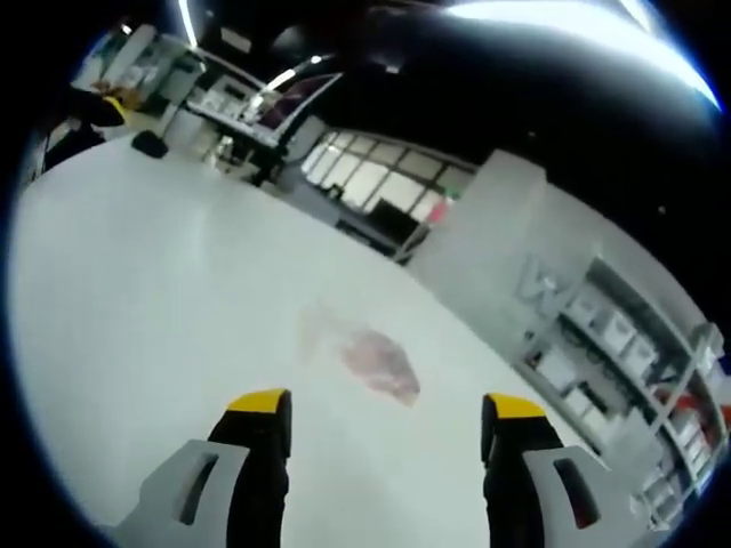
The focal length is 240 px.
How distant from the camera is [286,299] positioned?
9.53 inches

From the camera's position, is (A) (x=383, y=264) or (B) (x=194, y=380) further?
(A) (x=383, y=264)

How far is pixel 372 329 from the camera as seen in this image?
0.323 m

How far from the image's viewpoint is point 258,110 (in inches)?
160.72

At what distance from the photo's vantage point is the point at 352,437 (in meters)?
0.141

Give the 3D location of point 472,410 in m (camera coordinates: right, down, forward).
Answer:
(0.128, 0.177, 0.289)

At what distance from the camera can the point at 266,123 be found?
53.6 cm

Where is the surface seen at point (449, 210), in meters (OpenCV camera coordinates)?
(0.837, -0.896, 2.767)

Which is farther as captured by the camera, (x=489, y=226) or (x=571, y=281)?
(x=489, y=226)

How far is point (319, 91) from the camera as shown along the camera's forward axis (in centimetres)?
44.4

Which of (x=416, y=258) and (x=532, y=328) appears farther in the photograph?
(x=416, y=258)

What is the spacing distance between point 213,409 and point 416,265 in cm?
284.3

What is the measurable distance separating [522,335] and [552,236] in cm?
111.8

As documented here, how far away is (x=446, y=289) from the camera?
2.665 meters

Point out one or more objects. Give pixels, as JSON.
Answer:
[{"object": "white desk", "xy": [137, 296]}]

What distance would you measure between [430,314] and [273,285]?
0.472m

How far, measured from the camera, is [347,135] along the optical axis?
201.10 inches

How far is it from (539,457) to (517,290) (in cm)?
262.6
